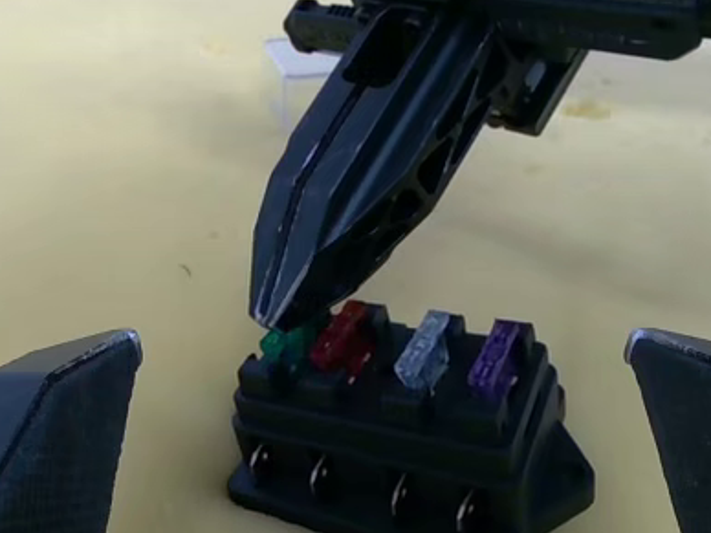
How far is the fuse box at (x=398, y=455) located from point (x=598, y=303)? A rough figure will do. Say it as you would aloud.
Four inches.
Which is at a greater distance from the camera, the fuse box at (x=398, y=455) or point (x=598, y=303)?
Point (x=598, y=303).
please estimate depth for point (x=354, y=425)
A rough figure will do. Say it as you would aloud.
Five inches.
From the camera, how far is point (x=691, y=400)? A rough figure will do. Say it as you would aloud.
Four inches.
At what distance from the camera does point (x=46, y=445) appear? A rough figure will do. Say it as you would aloud.
Three inches.
Depth estimate for point (x=677, y=361), please. A rough figure will do. Say it as you would aloud.
Four inches.
Depth reading at point (x=563, y=6)? A rough figure will do. Say it as you would aloud.
Five inches.
